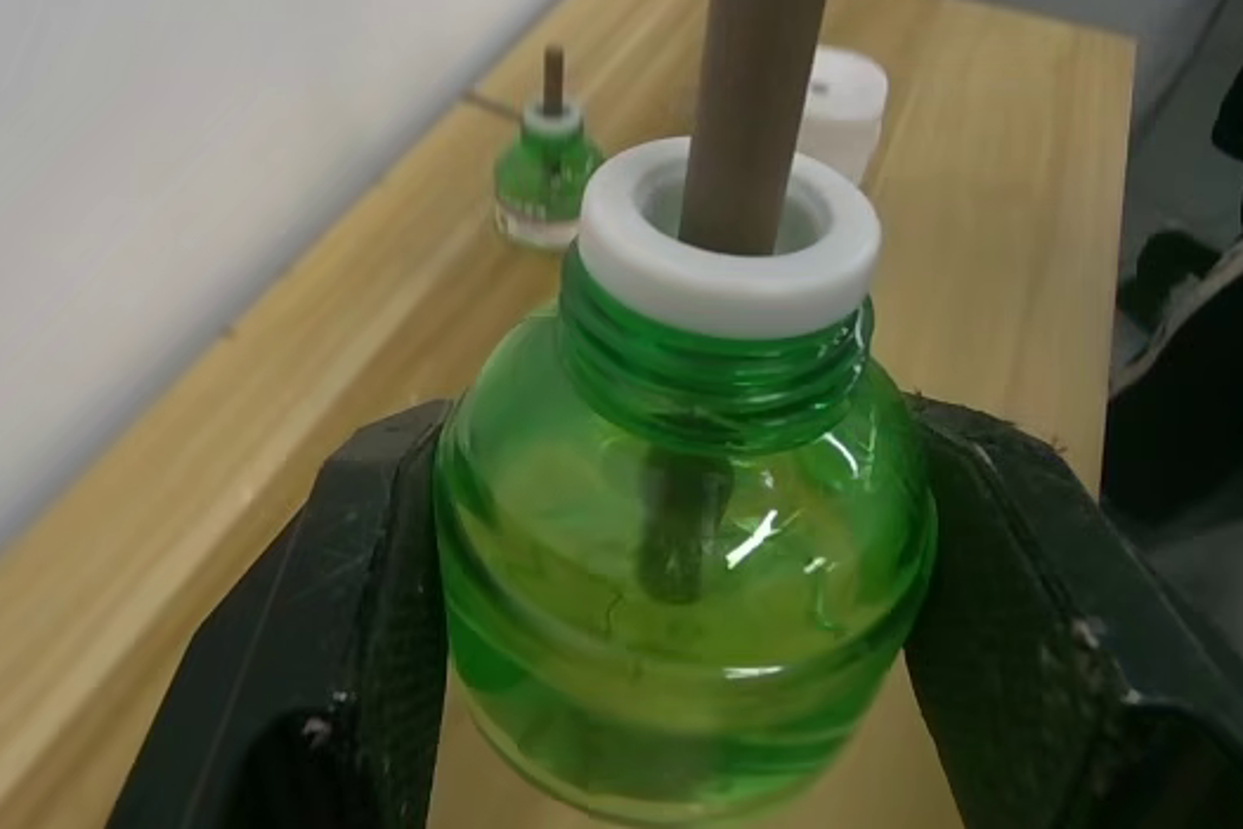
[request] If the camera's axes are x right, y down, z forward, what are the coordinates of the small green liquid bottle relative to the camera, in meters?
[reply] [0.008, 0.013, 0.069]
